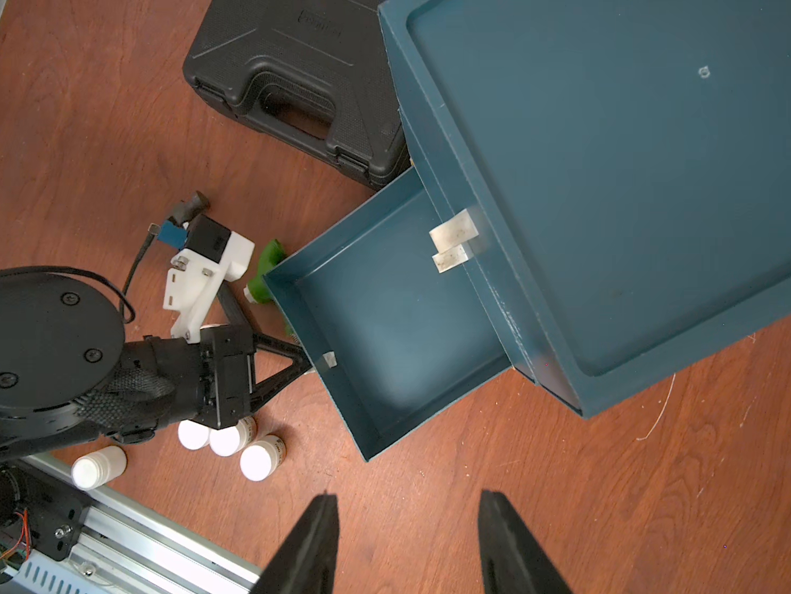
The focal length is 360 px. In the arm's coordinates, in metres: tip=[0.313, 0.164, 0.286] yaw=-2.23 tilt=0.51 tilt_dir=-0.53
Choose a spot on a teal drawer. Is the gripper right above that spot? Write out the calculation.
Teal drawer: at (394, 342)
Where the gripper would land: (437, 380)
Error right in the image ~ -0.045 m
Error up in the image ~ 0.036 m
Image right, in the arm's axes = (cos(yaw), sin(yaw)) = (cos(-2.23), sin(-2.23)) = (-0.612, -0.790)
Image up, in the arm's axes = (-sin(yaw), cos(yaw)) = (0.790, -0.612)
Move = error right * image right + error up * image up = -0.045 * (-0.612, -0.790) + 0.036 * (0.790, -0.612) = (0.056, 0.014) m
Goal = tip + move = (0.313, 0.164) + (0.056, 0.014) = (0.369, 0.178) m
Distance to move = sqrt(0.056**2 + 0.014**2) = 0.058 m
Lined up (within 0.02 m)? 0.058 >= 0.02, so no
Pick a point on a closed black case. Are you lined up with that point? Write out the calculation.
Closed black case: at (298, 82)
Where the gripper would land: (437, 380)
Error right in the image ~ -0.124 m
Error up in the image ~ 0.256 m
Image right, in the arm's axes = (cos(yaw), sin(yaw)) = (cos(-2.23), sin(-2.23)) = (-0.612, -0.790)
Image up, in the arm's axes = (-sin(yaw), cos(yaw)) = (0.790, -0.612)
Move = error right * image right + error up * image up = -0.124 * (-0.612, -0.790) + 0.256 * (0.790, -0.612) = (0.278, -0.059) m
Goal = tip + move = (0.313, 0.164) + (0.278, -0.059) = (0.591, 0.105) m
Distance to move = sqrt(0.278**2 + (-0.059)**2) = 0.284 m
Lined up (within 0.02 m)? 0.284 >= 0.02, so no
